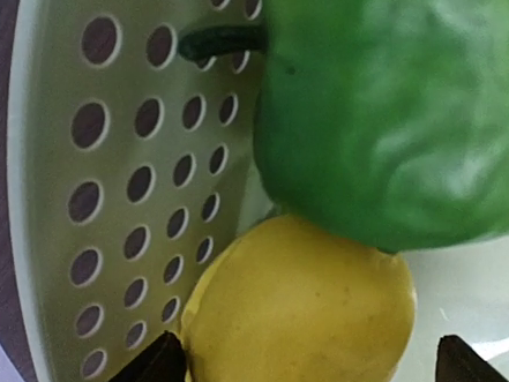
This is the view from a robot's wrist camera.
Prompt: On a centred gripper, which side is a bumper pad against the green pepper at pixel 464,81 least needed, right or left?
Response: left

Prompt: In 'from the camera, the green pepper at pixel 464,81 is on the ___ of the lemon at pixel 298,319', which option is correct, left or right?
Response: right

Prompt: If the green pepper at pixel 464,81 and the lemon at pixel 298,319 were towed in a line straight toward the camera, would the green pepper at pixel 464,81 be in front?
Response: yes

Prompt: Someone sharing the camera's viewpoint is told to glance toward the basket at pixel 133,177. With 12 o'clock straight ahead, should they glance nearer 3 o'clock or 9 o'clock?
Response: 9 o'clock

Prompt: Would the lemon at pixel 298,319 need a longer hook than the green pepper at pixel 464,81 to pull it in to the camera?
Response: yes

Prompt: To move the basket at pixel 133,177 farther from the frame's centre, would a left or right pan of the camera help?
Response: right

